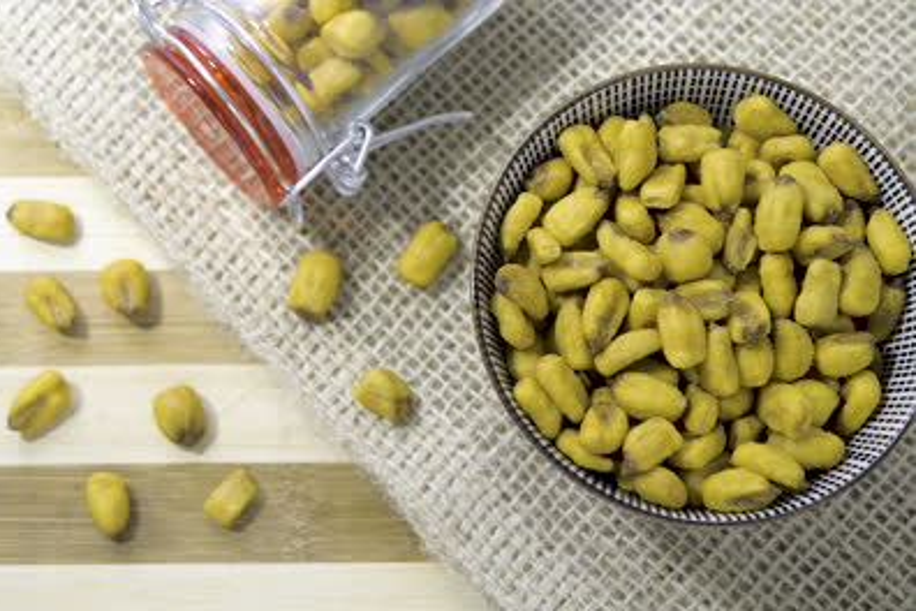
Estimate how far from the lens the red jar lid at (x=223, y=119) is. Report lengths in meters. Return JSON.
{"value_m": 0.434}
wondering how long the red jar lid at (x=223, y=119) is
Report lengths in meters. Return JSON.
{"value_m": 0.053}
